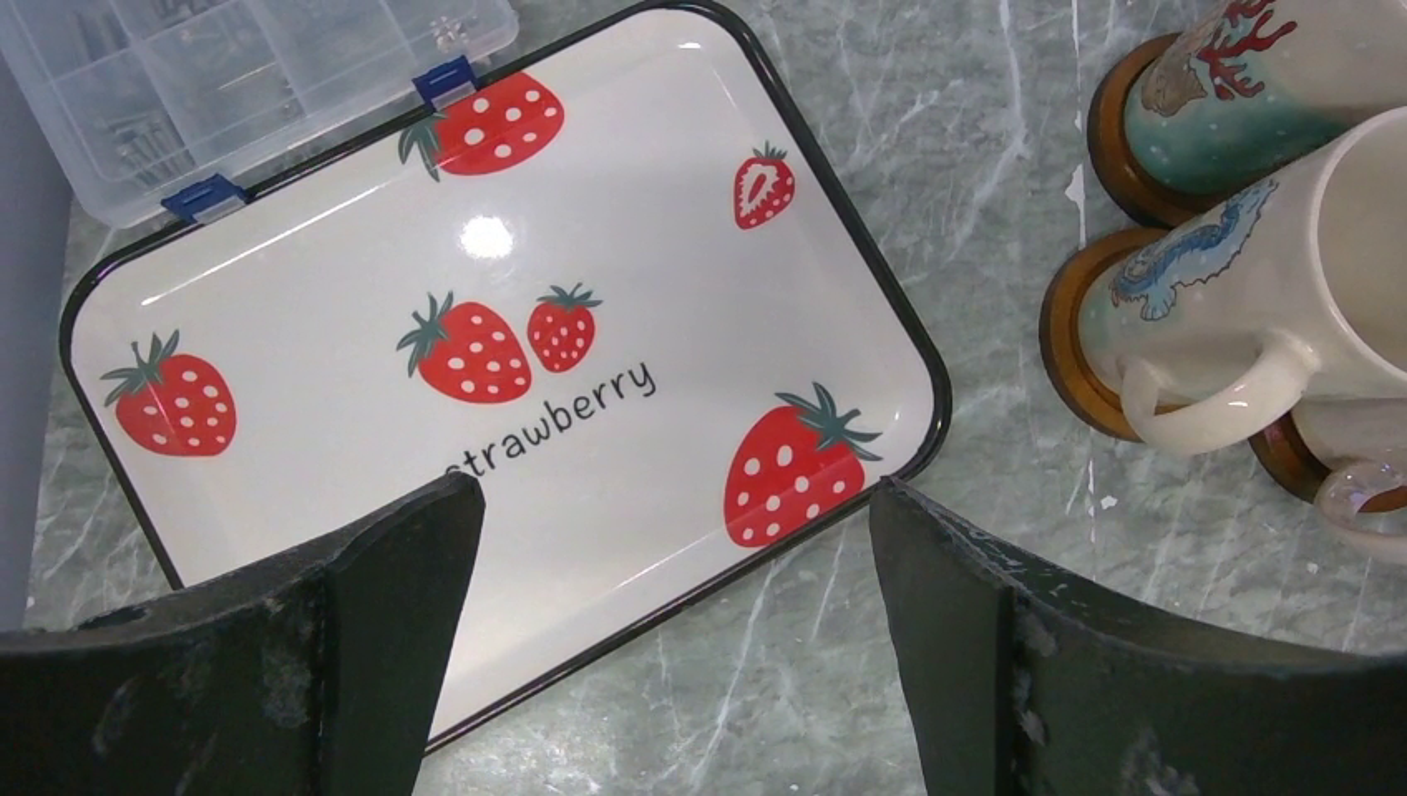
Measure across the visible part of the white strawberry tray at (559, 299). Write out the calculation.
Actual size ≈ 36.1 cm
Edges: (163, 561), (842, 191)
Apparent size = √((842 - 163)² + (561 - 191)²) = 773 px
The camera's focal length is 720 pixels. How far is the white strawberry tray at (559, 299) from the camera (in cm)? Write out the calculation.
Distance from the camera = focal length · actual size / apparent size = 720 · 36.1 / 773 = 33.6 cm
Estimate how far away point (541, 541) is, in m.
0.336
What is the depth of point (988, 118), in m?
0.374
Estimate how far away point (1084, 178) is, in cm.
37.4
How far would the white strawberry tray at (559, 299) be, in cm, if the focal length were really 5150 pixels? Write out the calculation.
Distance from the camera = focal length · actual size / apparent size = 5150 · 36.1 / 773 = 240.5 cm
